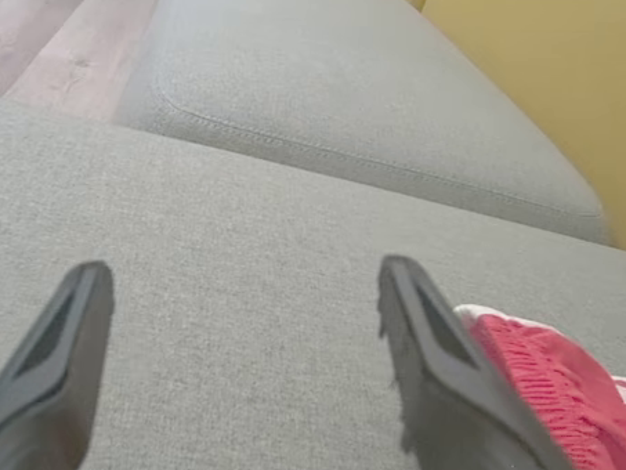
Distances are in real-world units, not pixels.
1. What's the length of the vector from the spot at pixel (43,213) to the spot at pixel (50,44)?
Around 54.6 inches, point to point.
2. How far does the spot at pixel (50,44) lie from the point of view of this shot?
Its depth is about 61.9 inches.
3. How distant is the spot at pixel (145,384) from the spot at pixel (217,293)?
Looks like 3.0 inches.
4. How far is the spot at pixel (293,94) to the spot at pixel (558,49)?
Straight line: 20.8 inches.
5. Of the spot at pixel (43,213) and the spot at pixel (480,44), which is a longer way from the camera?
The spot at pixel (480,44).
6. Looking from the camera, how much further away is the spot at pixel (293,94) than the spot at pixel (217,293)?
It's 15.3 inches farther away.
